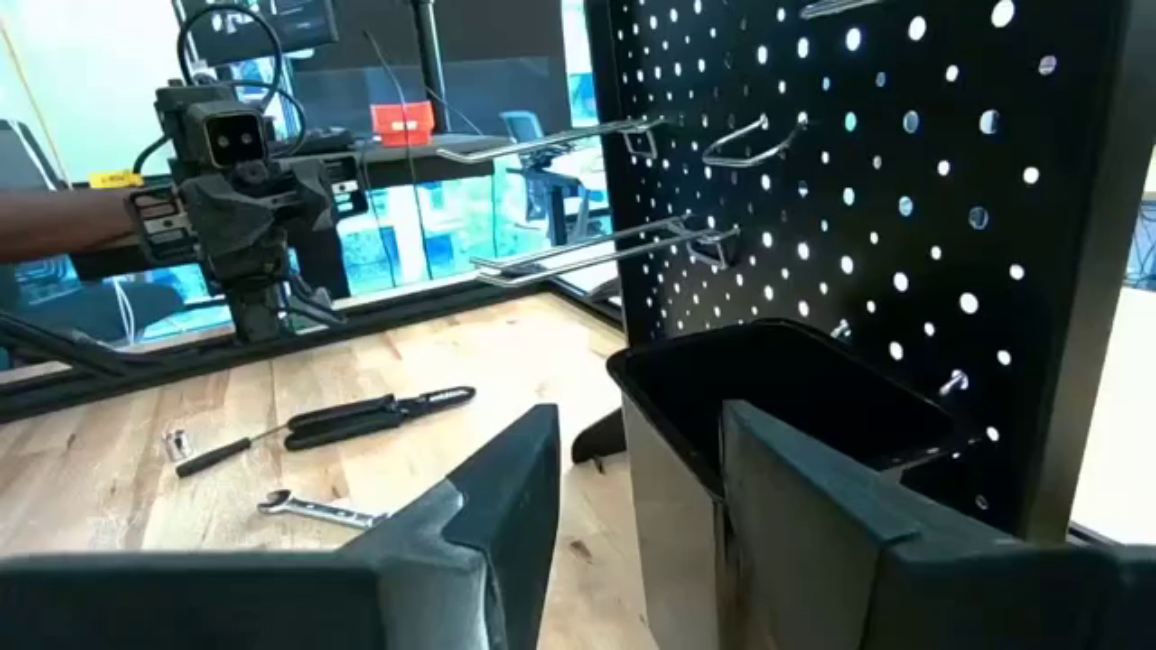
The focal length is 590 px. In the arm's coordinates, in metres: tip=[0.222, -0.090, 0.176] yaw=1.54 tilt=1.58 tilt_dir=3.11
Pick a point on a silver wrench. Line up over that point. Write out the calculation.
Silver wrench: pixel (279, 504)
Going straight down, the gripper lands: below the picture
Offset right in the picture: about -0.248 m
Offset up in the picture: about 0.248 m
Picture right, in the arm's axes = (cos(yaw), sin(yaw)) = (cos(1.54), sin(1.54)) = (0.031, 1.000)
Picture up, in the arm's axes = (-sin(yaw), cos(yaw)) = (-1.000, 0.031)
Move = offset right * picture right + offset up * picture up = -0.248 * (0.031, 1.000) + 0.248 * (-1.000, 0.031) = (-0.256, -0.240) m
New position = tip + move = (0.222, -0.090) + (-0.256, -0.240) = (-0.034, -0.330) m
Length of the move = sqrt((-0.256)^2 + (-0.240)^2) = 0.351 m
Lined up before the move (within 0.02 m)? 0.351 >= 0.02, so no
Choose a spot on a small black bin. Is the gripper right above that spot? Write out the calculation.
Small black bin: pixel (772, 363)
Going straight down, the gripper lands: below the picture
Offset right in the picture: about 0.059 m
Offset up in the picture: about 0.121 m
Picture right, in the arm's axes = (cos(yaw), sin(yaw)) = (cos(1.54), sin(1.54)) = (0.031, 1.000)
Picture up, in the arm's axes = (-sin(yaw), cos(yaw)) = (-1.000, 0.031)
Move = offset right * picture right + offset up * picture up = 0.059 * (0.031, 1.000) + 0.121 * (-1.000, 0.031) = (-0.119, 0.063) m
New position = tip + move = (0.222, -0.090) + (-0.119, 0.063) = (0.103, -0.027) m
Length of the move = sqrt((-0.119)^2 + 0.063^2) = 0.135 m
Lined up (within 0.02 m)? 0.135 >= 0.02, so no
